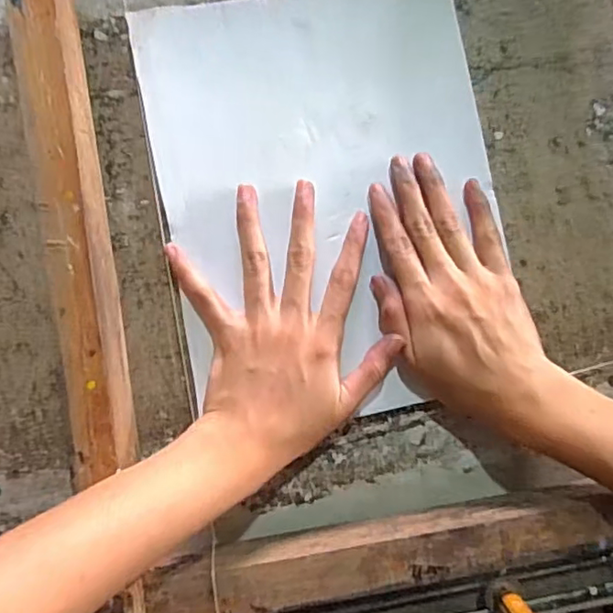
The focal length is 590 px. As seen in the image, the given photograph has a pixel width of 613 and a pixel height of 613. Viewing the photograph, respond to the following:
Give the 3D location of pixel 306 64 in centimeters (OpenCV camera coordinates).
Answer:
(0.1, -15.1, 36.4)

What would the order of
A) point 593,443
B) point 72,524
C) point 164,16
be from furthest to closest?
point 164,16 → point 593,443 → point 72,524

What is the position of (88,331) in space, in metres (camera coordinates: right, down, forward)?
(-0.115, 0.013, 0.321)

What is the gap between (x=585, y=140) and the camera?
37.9 centimetres

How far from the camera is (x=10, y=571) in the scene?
0.245 m

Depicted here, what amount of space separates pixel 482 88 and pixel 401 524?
0.913 feet

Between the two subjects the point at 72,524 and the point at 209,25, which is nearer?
the point at 72,524

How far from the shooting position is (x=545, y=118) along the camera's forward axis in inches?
14.91

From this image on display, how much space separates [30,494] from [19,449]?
0.091 ft

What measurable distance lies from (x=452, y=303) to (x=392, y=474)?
0.118 meters

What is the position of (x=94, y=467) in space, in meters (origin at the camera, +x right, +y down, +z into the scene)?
(-0.110, 0.085, 0.319)

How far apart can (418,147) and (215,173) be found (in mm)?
127

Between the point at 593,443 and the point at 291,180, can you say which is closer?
the point at 593,443

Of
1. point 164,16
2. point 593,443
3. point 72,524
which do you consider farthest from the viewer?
point 164,16

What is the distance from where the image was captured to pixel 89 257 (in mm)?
322

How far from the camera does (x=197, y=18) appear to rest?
36.1 cm

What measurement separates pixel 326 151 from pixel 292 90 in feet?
0.144

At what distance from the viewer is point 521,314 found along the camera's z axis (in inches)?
13.50

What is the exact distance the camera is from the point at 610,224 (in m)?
0.375

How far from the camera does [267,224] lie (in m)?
0.362

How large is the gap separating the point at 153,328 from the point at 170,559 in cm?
13.4

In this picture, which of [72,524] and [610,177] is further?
[610,177]

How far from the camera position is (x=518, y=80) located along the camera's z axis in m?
0.379
